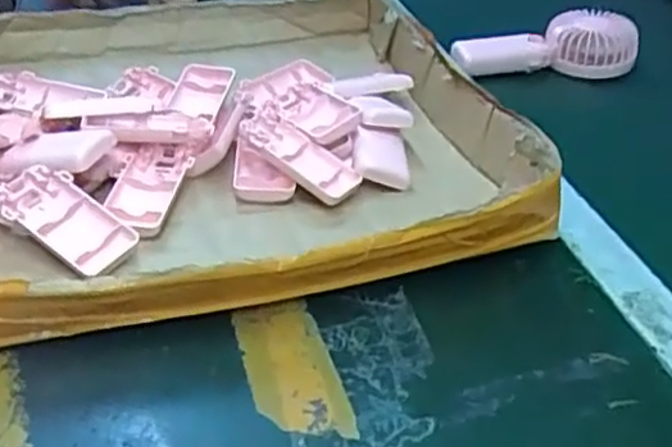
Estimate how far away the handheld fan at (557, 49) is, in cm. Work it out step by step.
Edges: (451, 44), (638, 49)
Real size ≈ 19.0 cm
Size in pixels = √((638 − 451)² + (49 − 44)²) = 187 px
Focal length ≈ 780 px
Depth = focal length × real size / size in pixels = 780 × 19.0 / 187 = 79.3 cm
